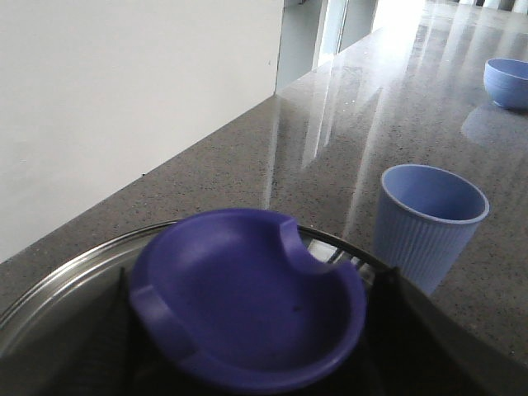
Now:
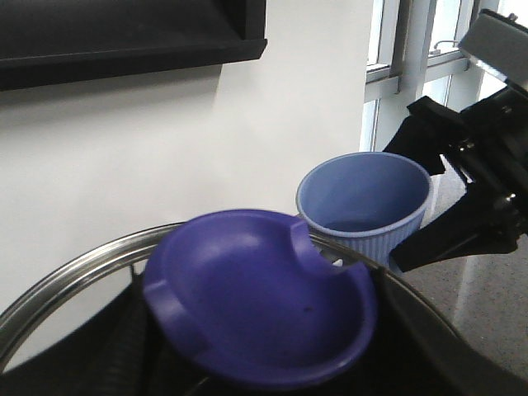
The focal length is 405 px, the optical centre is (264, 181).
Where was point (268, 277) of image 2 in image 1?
moved
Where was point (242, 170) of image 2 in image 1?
[135, 65]
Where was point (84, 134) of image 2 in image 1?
out of view
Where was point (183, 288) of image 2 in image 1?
on the gripper
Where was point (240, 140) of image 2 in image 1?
[128, 17]
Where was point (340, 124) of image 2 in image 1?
[259, 16]
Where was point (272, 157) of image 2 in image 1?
[176, 50]
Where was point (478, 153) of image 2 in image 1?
out of view
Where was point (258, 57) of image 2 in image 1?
out of view
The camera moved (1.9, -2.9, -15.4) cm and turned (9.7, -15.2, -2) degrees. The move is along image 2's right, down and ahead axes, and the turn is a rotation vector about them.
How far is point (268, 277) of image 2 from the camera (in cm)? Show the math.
Same point in image 1: it moved, so can't triangulate
Depth ≈ 10.6 cm
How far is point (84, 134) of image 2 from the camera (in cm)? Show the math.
Same point in image 1: out of view, so can't triangulate
Depth ≈ 40.8 cm
